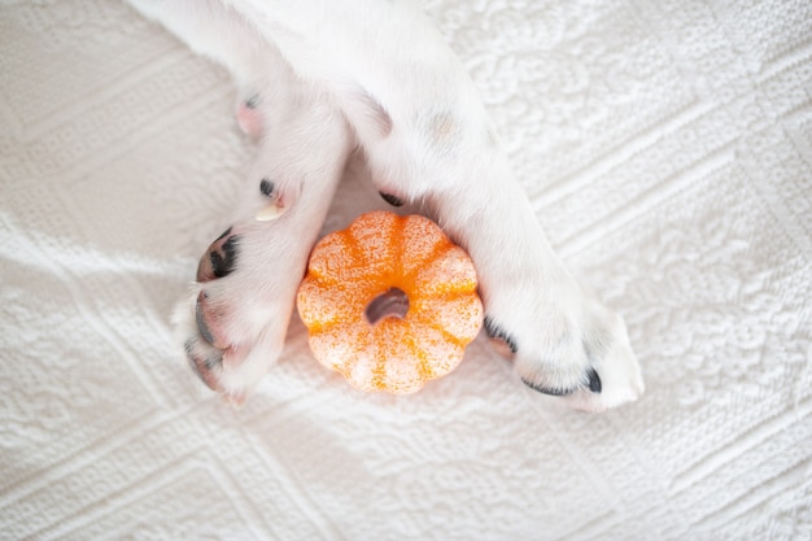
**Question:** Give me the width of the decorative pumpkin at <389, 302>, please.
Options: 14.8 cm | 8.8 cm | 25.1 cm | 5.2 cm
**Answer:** 5.2 cm

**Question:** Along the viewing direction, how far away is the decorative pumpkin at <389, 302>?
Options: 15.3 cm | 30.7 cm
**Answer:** 30.7 cm

